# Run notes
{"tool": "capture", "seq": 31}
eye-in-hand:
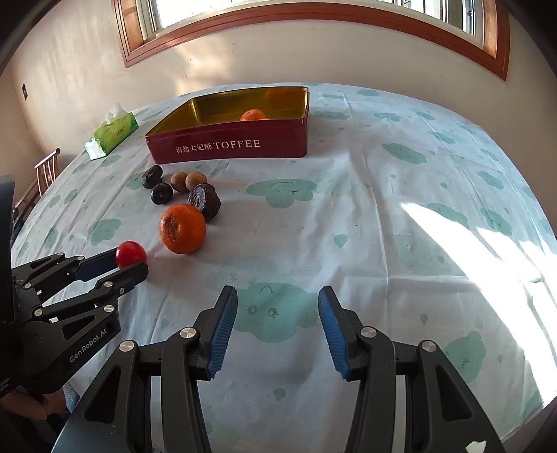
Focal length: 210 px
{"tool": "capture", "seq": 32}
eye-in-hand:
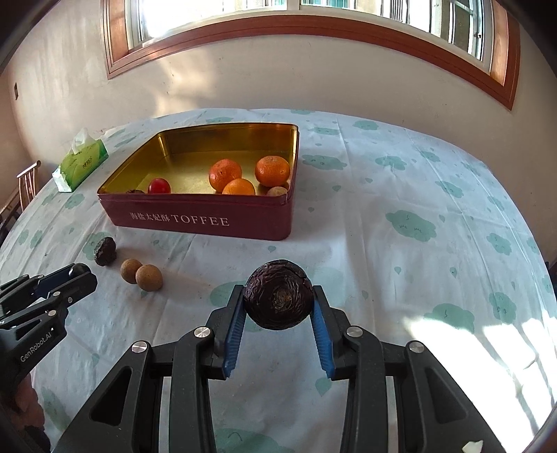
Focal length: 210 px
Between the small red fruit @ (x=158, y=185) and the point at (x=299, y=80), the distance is 51.5 centimeters.
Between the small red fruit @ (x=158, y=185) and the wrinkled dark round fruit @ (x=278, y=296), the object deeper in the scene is the small red fruit.
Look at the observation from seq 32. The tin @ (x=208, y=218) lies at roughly 19.1 centimeters from the camera.
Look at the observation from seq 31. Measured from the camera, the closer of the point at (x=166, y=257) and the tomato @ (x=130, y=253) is the tomato @ (x=130, y=253).
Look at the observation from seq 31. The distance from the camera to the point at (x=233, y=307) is 10.8 centimeters.
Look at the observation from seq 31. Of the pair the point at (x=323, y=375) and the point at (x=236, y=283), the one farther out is the point at (x=236, y=283).
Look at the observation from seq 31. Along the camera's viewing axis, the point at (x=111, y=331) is 8.9 centimeters out.
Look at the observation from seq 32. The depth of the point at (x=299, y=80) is 49.7 centimeters.
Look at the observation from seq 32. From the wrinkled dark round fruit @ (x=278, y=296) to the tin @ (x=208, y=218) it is 11.8 centimeters.
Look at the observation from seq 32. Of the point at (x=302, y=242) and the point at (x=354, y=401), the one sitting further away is the point at (x=302, y=242).
